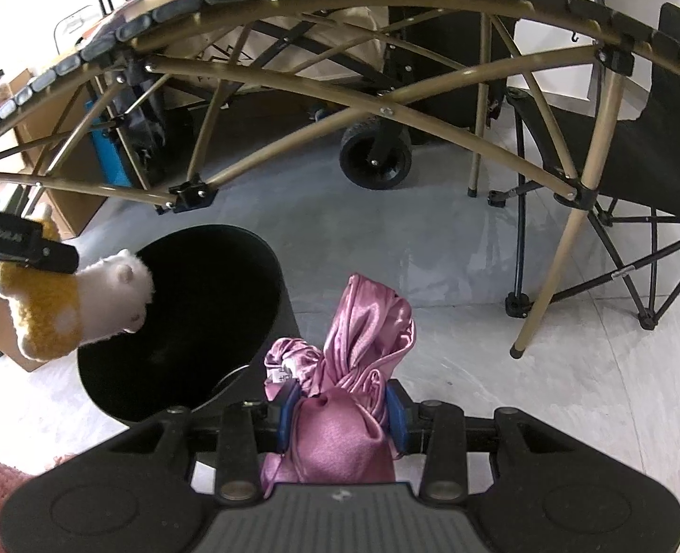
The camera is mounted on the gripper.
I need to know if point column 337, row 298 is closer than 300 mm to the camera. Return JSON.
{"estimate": false}

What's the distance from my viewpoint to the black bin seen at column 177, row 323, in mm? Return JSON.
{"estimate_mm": 414}

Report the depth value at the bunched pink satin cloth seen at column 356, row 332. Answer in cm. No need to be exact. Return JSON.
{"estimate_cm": 15}

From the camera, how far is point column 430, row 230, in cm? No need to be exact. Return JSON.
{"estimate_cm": 71}

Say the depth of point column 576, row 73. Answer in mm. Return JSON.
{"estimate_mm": 1016}

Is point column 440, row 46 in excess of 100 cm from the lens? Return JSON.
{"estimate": false}

